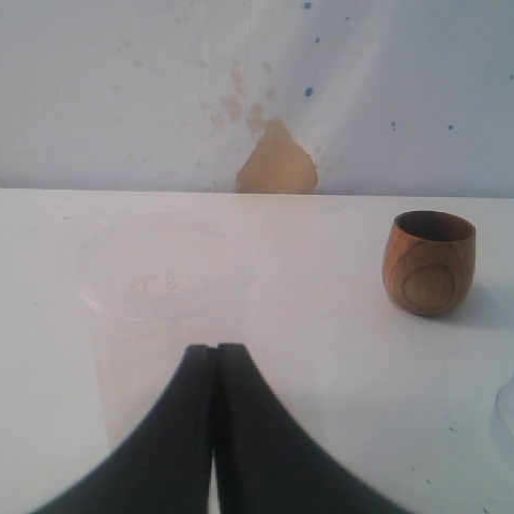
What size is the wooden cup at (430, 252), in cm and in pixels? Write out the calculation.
Actual size ≈ 9.8 cm
Edges: (422, 315), (436, 211)
Apparent size = √((436 - 422)² + (315 - 211)²) = 105 px
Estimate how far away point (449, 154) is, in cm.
75.3
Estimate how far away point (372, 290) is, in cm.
51.7
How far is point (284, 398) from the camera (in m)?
0.383
